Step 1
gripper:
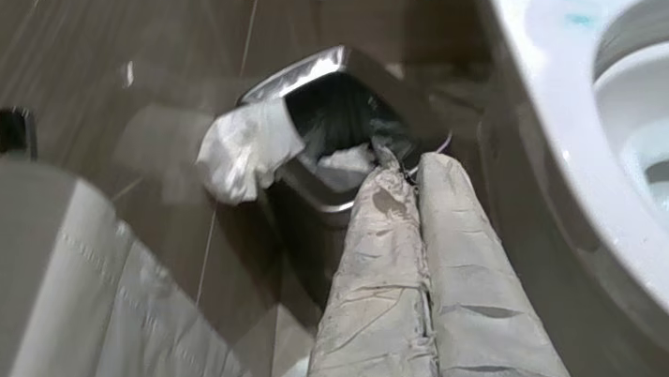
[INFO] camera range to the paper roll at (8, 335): 7.3 in
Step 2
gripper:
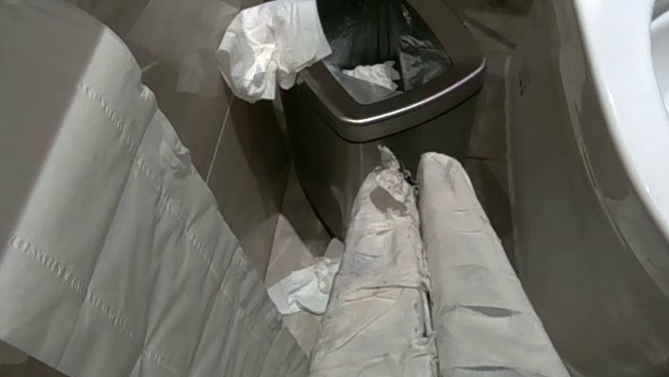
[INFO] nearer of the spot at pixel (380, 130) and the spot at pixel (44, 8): the spot at pixel (44, 8)
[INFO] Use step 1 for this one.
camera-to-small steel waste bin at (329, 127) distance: 31.4 in
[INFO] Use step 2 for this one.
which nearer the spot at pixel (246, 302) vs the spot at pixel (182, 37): the spot at pixel (246, 302)
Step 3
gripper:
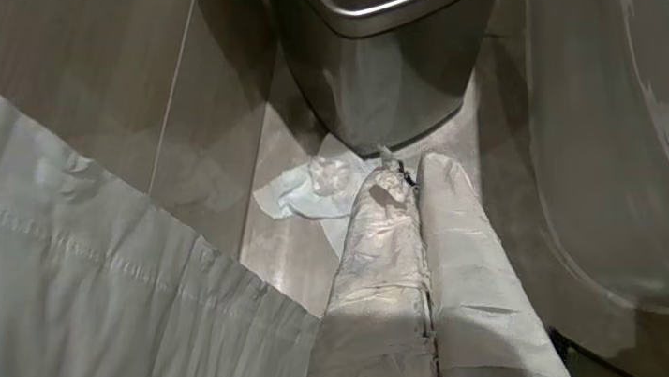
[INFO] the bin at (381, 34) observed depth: 19.2 in
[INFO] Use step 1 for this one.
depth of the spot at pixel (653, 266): 15.0 in
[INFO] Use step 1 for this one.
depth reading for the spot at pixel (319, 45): 45.2 in
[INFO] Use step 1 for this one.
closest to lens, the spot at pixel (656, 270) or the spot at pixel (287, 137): the spot at pixel (656, 270)
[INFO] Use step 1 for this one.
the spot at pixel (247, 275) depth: 29.3 in
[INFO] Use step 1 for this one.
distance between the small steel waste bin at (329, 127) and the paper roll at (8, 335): 24.9 in
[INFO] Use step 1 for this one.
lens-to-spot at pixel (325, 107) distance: 30.4 in
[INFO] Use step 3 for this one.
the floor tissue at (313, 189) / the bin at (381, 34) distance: 11.1 in
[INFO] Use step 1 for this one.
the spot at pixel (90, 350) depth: 8.5 in
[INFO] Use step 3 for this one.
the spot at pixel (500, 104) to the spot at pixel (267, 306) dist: 19.8 in
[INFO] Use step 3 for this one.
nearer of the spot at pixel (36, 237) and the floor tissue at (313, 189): the spot at pixel (36, 237)
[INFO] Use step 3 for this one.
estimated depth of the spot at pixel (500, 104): 30.1 in
